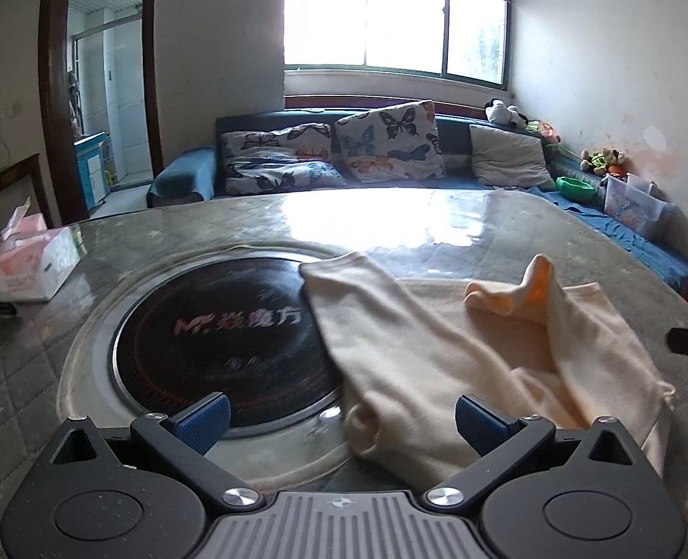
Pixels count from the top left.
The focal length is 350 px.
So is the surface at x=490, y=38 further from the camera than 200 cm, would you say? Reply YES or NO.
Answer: YES
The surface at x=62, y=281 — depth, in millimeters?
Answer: 344
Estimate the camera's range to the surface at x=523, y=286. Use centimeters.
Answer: 27
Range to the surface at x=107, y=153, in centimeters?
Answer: 322
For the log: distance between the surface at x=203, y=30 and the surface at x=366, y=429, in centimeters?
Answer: 226
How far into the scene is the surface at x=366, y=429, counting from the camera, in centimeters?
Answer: 19
